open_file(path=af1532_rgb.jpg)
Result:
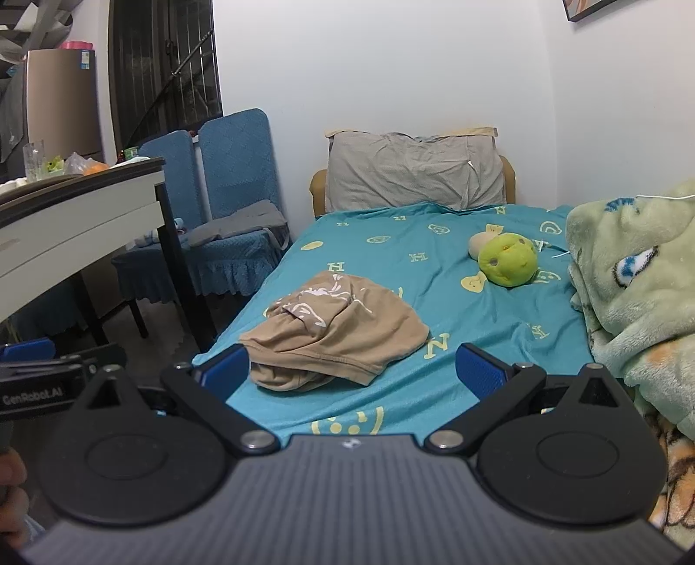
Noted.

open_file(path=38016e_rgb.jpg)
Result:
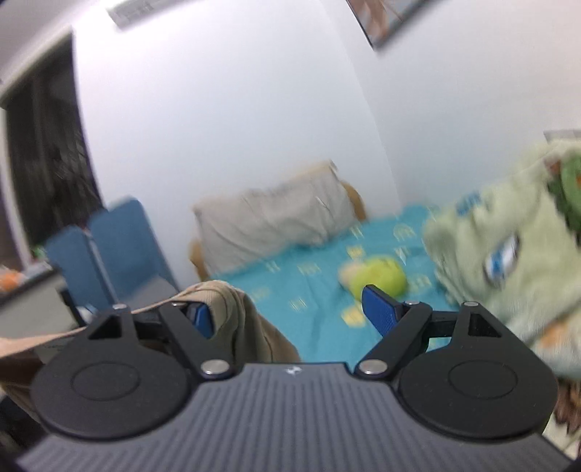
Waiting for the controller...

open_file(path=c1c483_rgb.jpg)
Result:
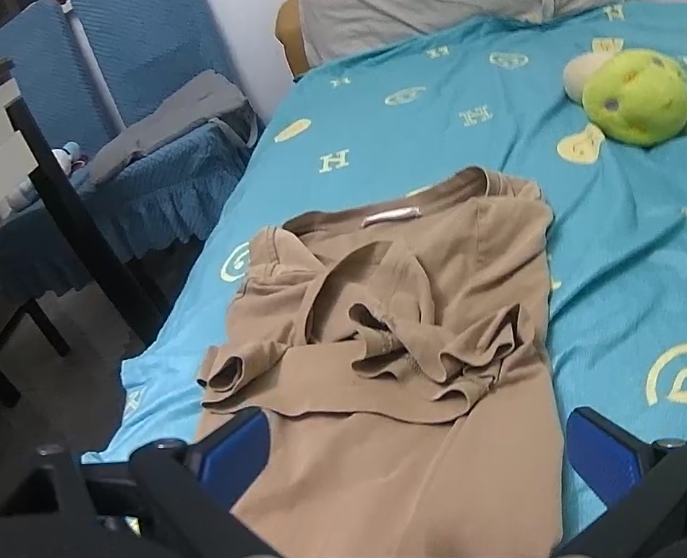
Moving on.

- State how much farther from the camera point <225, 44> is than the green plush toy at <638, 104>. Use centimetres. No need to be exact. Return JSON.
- {"value_cm": 84}
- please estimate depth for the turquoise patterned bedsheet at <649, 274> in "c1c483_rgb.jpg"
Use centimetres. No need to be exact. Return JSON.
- {"value_cm": 36}
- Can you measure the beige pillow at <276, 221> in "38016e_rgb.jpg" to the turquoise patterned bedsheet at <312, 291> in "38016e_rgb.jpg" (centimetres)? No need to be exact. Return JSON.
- {"value_cm": 43}
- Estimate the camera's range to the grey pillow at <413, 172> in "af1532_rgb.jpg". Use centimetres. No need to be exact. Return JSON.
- {"value_cm": 111}
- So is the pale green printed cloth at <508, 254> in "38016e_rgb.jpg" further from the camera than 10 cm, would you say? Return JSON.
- {"value": true}
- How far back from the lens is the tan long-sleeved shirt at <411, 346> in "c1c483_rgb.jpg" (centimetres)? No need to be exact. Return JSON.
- {"value_cm": 32}
